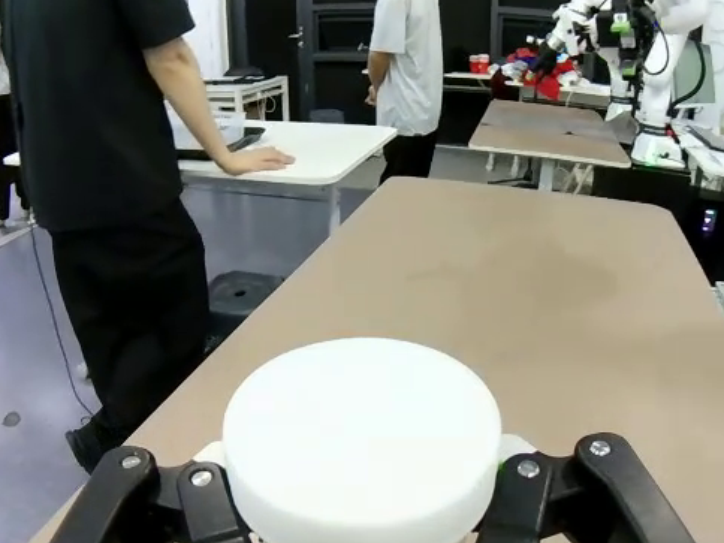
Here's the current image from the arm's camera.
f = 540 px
> At what distance from the camera does the surface at x=551, y=274 appear? In mm, please. Leave out the unit.
723
> Quick one: depth of the surface at x=93, y=436? In mm, please. Leave out the unit.
1241
> Guess how far the surface at x=247, y=96 is from the lens. In mm, please. Leave out the unit.
3899
